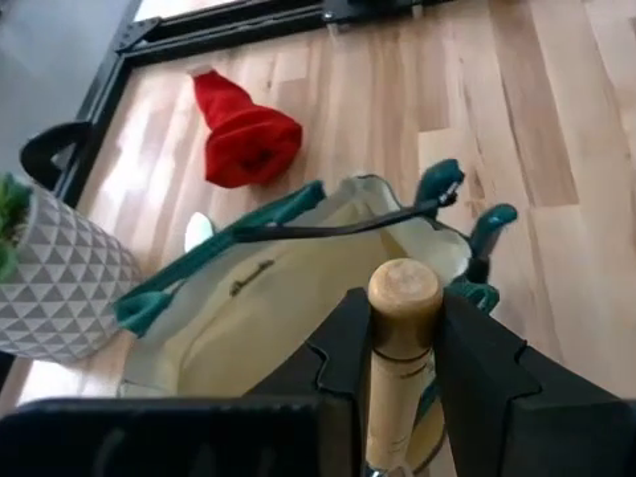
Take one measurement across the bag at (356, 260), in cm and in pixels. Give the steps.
True size ~ 19.8 cm
Edges: (138, 335), (512, 208)
Apparent size = sqrt((512 - 138)**2 + (335 - 208)**2) = 395 px
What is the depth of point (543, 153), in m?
0.394
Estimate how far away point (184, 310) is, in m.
0.238
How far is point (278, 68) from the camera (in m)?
0.551
